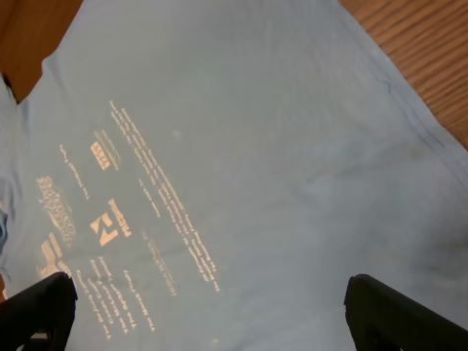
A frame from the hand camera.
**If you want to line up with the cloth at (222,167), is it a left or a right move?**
Easy: right.

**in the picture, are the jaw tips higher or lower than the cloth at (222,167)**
In the picture, the jaw tips appear lower than the cloth at (222,167).

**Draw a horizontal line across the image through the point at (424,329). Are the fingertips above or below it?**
In the image, the fingertips are above the point at (424,329).

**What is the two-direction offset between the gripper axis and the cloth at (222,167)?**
Shift 12 millimeters right and 61 millimeters down.

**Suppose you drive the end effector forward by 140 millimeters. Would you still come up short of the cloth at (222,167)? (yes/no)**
yes

